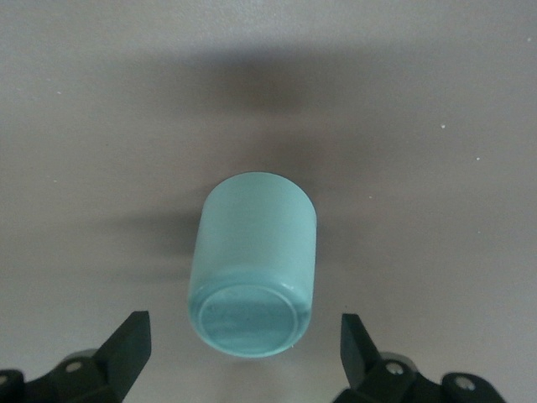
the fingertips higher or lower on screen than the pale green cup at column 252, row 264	lower
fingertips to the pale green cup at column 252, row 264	46 millimeters
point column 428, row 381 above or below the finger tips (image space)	below
